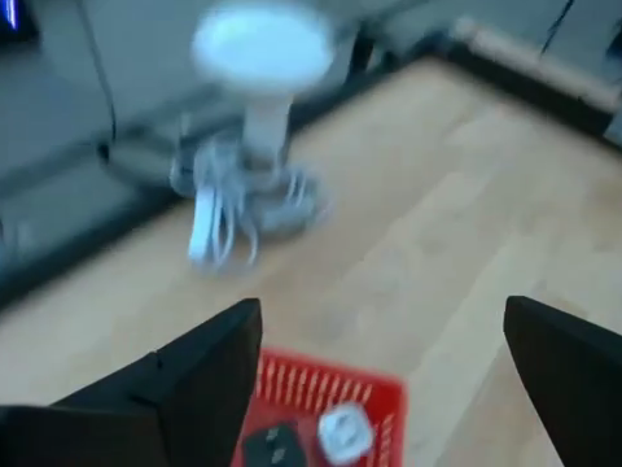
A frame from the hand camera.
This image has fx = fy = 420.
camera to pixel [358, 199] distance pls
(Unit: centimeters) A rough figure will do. 43cm
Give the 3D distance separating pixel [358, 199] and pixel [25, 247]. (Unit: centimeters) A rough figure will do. 29cm
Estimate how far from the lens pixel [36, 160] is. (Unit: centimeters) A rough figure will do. 159cm
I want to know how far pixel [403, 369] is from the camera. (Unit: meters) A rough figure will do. 0.32m
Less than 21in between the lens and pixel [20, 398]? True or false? true
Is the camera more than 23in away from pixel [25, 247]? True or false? false
